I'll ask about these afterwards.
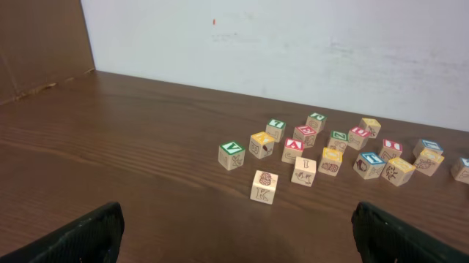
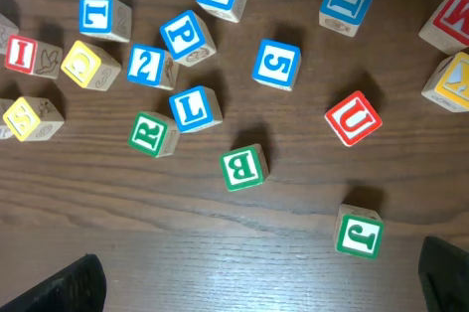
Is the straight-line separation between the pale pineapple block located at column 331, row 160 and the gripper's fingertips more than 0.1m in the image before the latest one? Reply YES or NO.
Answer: YES
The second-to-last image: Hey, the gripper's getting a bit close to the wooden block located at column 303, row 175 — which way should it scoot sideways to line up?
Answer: right
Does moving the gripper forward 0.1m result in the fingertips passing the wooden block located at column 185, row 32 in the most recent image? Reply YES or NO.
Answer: NO
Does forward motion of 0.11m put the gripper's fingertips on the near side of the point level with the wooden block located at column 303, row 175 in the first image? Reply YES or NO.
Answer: YES
